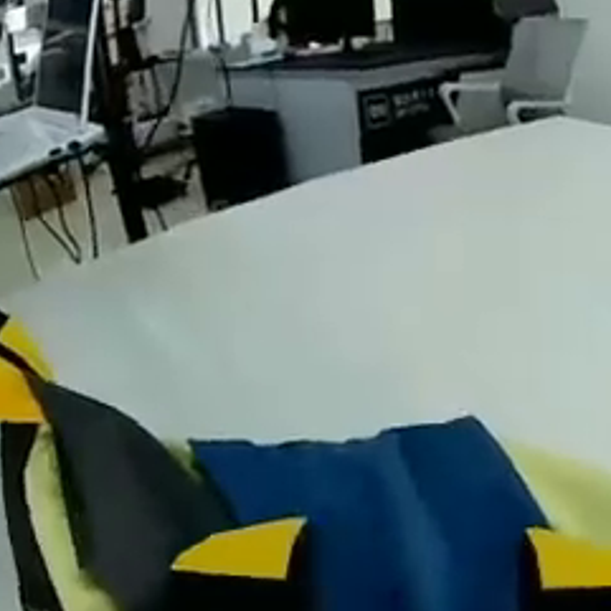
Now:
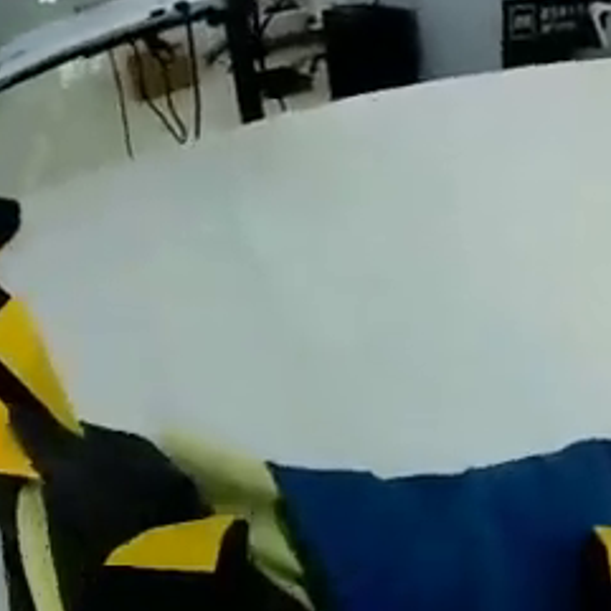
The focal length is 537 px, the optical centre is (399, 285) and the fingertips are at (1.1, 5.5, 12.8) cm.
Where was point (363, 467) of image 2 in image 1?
[247, 438]
